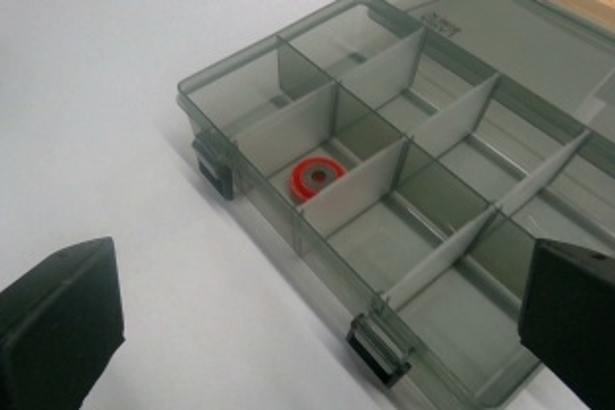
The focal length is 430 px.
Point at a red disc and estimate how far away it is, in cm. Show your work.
Location: (318, 170)
Edges: (289, 190), (333, 159)
Span in pixels = √((333 - 289)² + (190 - 159)²) = 54 px
Physical span ≈ 2.9 cm
Distance from the camera = focal length × physical span / span in pixels = 430 × 2.9 / 54 = 23.1 cm
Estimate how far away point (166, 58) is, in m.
0.286
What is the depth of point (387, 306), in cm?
15.1
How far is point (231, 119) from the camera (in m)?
0.252
